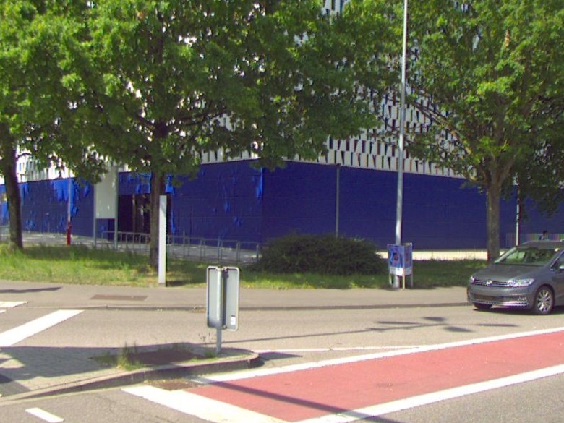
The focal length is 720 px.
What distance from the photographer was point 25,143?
25817mm

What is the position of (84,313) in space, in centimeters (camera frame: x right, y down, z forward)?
(-395, 195, 1397)

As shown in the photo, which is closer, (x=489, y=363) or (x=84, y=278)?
(x=489, y=363)

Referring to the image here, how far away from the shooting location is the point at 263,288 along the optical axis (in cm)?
1936

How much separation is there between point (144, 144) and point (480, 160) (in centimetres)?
1224

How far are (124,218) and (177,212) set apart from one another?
16.4 meters

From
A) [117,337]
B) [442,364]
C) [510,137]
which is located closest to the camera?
[442,364]

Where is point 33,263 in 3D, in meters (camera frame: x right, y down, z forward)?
(-9.22, 1.85, 25.97)

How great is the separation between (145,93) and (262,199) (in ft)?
54.7

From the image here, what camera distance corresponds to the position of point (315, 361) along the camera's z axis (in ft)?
29.4

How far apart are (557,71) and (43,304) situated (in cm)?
1764

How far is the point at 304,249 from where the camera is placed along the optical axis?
2527 centimetres

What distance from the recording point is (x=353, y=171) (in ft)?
139

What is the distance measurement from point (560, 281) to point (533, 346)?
21.3 ft

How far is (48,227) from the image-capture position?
2113 inches

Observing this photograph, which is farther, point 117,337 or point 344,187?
point 344,187

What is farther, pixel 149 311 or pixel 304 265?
pixel 304 265

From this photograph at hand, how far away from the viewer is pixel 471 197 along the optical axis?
5108cm

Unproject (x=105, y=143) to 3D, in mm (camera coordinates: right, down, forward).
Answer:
(-5354, -1974, 21481)

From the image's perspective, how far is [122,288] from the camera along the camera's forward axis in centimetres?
1795

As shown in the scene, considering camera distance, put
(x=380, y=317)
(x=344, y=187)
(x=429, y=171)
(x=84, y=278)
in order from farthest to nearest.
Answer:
(x=429, y=171), (x=344, y=187), (x=84, y=278), (x=380, y=317)

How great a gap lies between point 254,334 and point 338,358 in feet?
8.14

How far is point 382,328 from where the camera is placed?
491 inches
